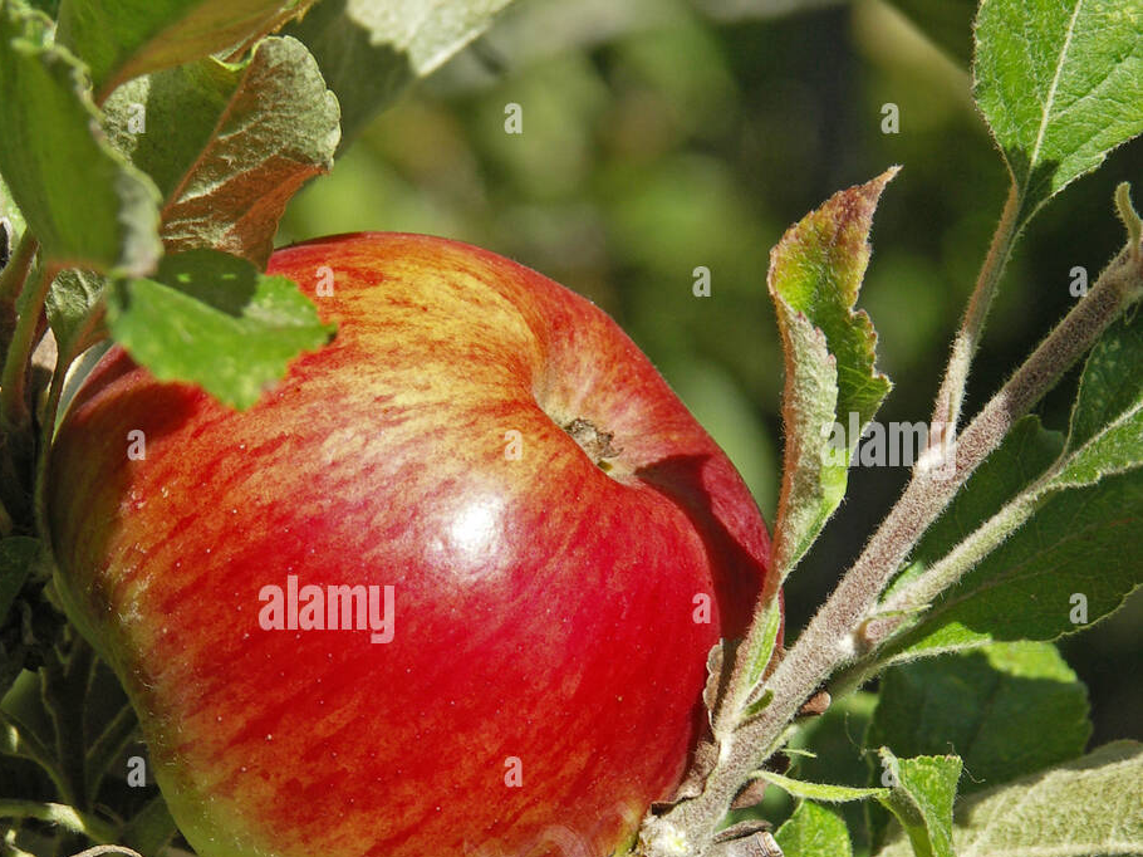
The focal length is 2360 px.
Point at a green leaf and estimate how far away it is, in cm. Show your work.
Pixel: (823, 362)
Edges: (778, 587), (839, 191)
Apparent span = √((839 - 778)² + (587 - 191)²) = 401 px
True span ≈ 4.1 cm
Distance = focal length · true span / apparent span = 2360 · 4.1 / 401 = 24.1 cm
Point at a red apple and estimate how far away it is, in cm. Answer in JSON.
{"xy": [425, 533], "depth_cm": 24.2}
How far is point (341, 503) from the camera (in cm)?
24.2
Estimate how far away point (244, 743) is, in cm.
24.8
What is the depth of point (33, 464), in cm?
26.3
